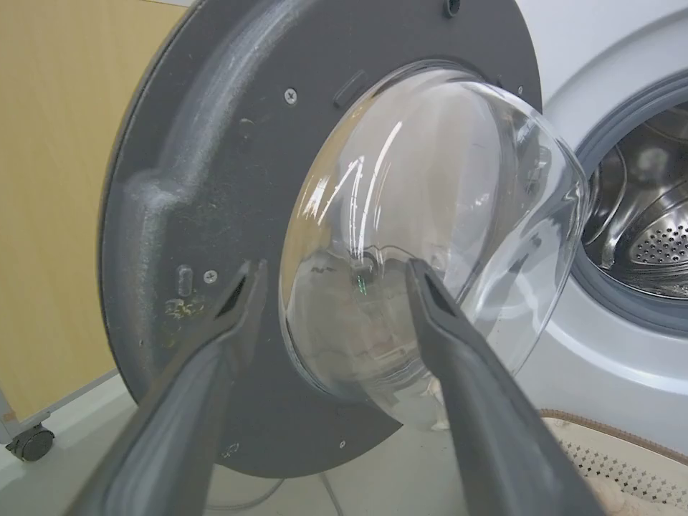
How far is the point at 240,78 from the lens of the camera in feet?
0.583

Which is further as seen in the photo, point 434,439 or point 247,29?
point 434,439

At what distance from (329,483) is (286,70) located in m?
0.659

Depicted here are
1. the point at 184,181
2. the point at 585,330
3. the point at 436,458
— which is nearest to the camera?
the point at 184,181

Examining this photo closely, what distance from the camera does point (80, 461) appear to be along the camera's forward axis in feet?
2.104

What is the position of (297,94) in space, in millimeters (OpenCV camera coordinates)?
(-27, -93, 197)

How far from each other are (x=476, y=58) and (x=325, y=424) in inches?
13.33

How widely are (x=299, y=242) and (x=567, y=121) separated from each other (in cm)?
41.7

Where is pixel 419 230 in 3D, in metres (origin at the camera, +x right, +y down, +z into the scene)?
(0.049, -0.018, 0.227)

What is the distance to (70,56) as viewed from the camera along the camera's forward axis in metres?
0.511

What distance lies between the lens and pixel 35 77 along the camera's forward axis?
48.3 centimetres

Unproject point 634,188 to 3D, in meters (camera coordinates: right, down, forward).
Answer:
(0.619, -0.149, 0.725)

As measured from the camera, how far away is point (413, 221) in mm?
225

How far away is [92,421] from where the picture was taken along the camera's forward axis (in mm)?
697

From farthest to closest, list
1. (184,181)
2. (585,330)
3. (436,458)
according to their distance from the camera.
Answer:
(436,458), (585,330), (184,181)

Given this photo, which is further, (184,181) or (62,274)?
(62,274)

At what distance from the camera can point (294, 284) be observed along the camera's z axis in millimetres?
233

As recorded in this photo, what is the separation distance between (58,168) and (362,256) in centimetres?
58.7

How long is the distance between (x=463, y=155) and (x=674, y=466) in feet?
1.967

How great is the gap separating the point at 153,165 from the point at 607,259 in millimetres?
942

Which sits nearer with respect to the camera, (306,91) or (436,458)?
(306,91)

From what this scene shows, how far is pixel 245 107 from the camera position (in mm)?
182

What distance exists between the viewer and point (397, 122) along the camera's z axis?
0.212m
